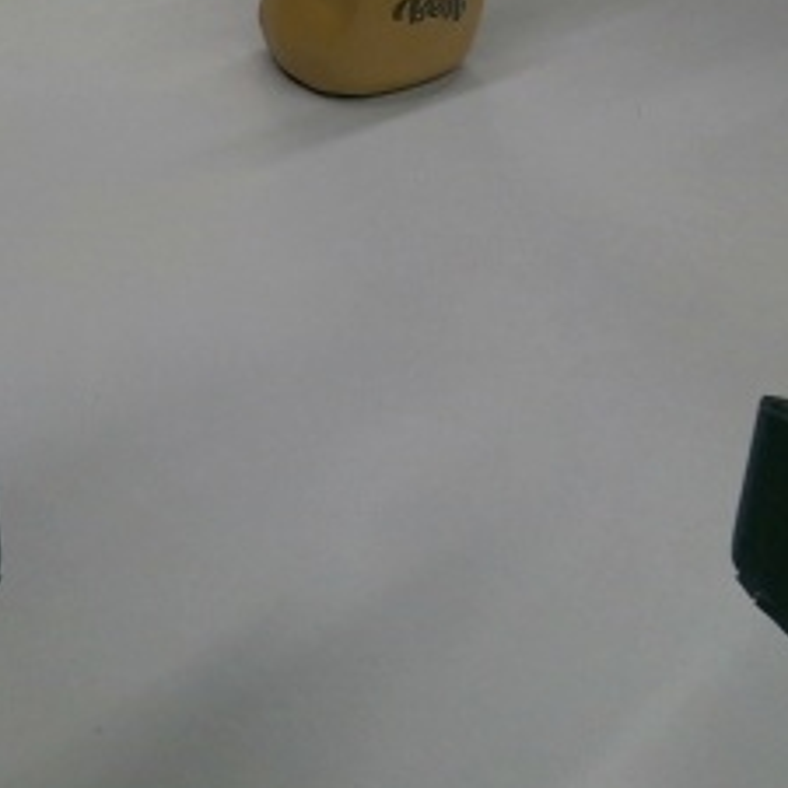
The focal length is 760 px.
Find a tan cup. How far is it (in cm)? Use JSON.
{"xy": [369, 19], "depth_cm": 26.0}
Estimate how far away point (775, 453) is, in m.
0.08
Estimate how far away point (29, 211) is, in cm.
23.1
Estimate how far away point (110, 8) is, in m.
0.34
